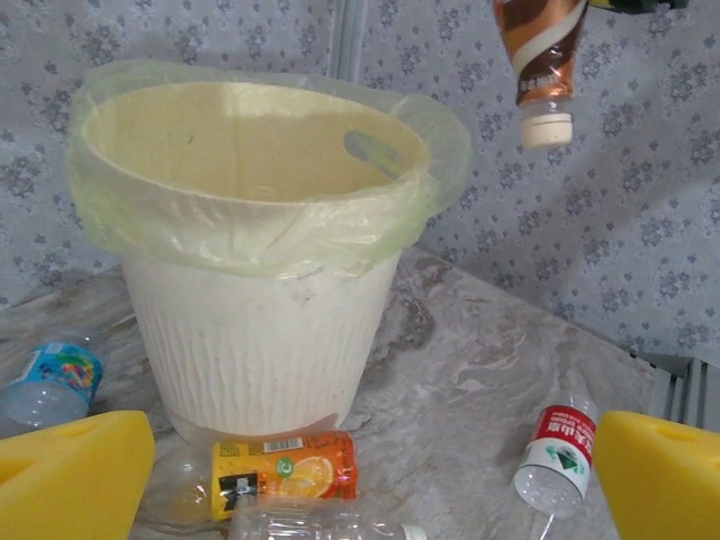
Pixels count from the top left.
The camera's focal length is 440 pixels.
The white cap at (546, 129) is fixed in place; which horizontal direction should the bottle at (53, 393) be shifted to reach it?
1. left 2. right
2.
Is the white cap at (546, 129) wider than 4 cm across?
1. Yes 2. No
2.
In the displayed image, does the bottle lie down or up relative to the white cap at (546, 129)?
1. down 2. up
1.
